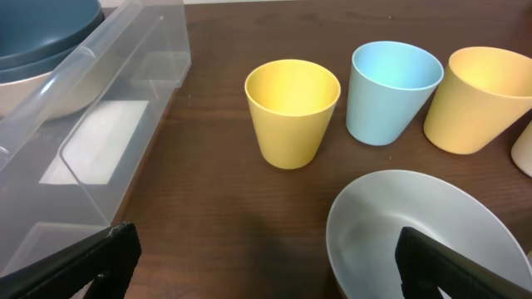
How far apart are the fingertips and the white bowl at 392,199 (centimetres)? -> Close to 16 centimetres.
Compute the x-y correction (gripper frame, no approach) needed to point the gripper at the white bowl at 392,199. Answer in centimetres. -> You'd move 10 centimetres right and 6 centimetres down.
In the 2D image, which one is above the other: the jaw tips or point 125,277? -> The jaw tips appear above point 125,277 in the 2D image.
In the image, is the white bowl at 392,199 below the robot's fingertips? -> No.
